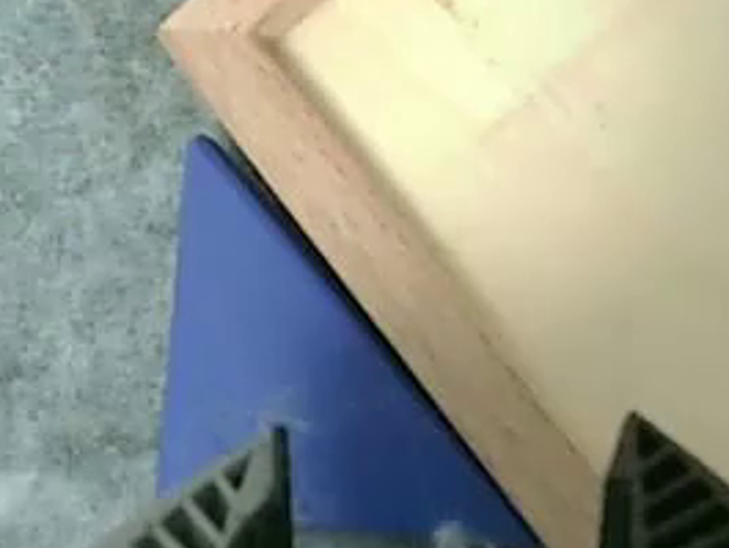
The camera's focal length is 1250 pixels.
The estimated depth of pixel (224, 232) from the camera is 0.144 metres.
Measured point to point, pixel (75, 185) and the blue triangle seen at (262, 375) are 0.040 metres apart.
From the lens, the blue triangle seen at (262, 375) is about 0.141 metres away.
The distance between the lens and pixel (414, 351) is 0.137 metres.
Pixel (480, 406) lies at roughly 0.136 metres from the camera.
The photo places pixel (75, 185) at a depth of 0.161 metres.
